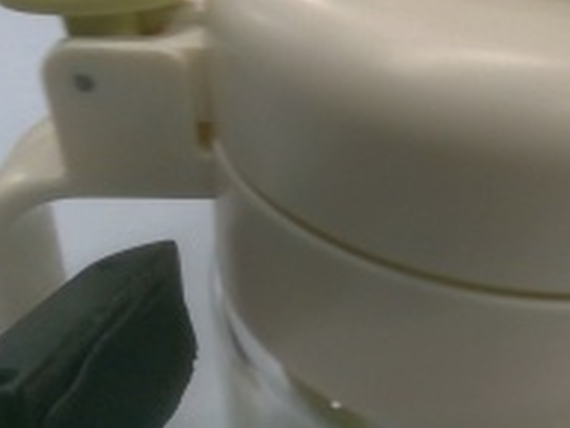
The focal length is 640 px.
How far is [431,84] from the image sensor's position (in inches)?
2.23

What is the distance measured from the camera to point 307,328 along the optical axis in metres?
0.070

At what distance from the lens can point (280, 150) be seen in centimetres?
6.2

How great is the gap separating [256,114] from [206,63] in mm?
18

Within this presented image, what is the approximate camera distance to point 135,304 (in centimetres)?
8.1

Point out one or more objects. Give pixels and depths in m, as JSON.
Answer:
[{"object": "cream lid", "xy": [521, 96], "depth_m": 0.054}]

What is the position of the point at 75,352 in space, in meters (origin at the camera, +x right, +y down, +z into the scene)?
(-0.021, 0.014, 0.071)

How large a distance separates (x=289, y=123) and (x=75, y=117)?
0.030 metres

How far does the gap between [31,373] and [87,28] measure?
0.039 metres

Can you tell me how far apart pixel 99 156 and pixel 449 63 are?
47mm

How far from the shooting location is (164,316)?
88 mm

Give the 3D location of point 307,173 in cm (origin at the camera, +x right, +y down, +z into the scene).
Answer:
(0.2, -0.4, 6.1)

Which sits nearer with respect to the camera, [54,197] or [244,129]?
[244,129]

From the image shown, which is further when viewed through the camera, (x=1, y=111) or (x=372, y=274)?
(x=1, y=111)

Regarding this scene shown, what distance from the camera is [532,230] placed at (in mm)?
58

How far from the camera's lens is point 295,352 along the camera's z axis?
0.241ft

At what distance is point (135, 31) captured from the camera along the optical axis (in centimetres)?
8.0

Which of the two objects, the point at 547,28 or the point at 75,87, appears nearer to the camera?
the point at 547,28
